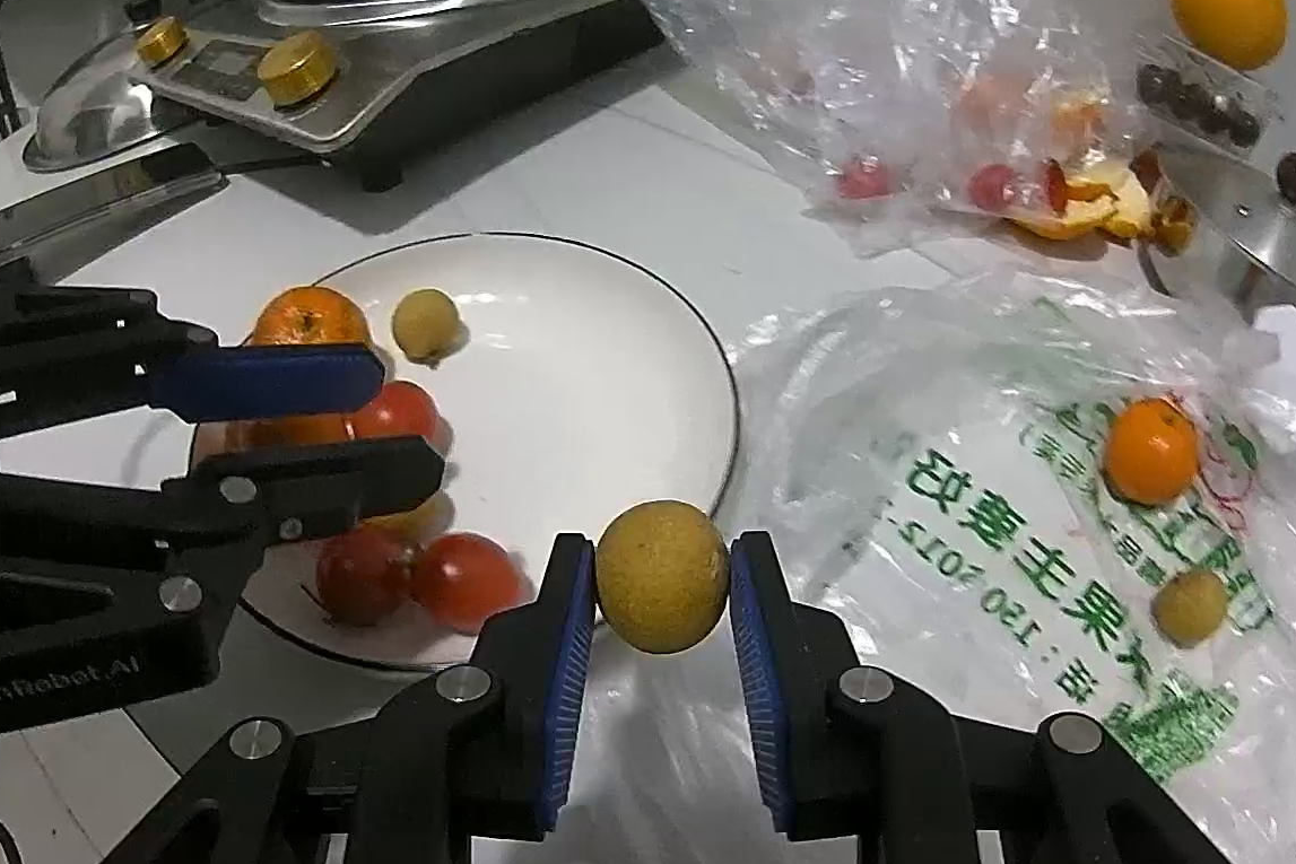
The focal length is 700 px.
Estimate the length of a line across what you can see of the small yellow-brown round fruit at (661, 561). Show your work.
Actual size ≈ 2.7 cm
Edge pixels: (661, 500), (661, 653)
Size in pixels = 653 - 500 = 153 px
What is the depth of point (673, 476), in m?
0.206
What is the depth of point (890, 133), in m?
0.327
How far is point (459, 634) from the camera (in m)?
0.168
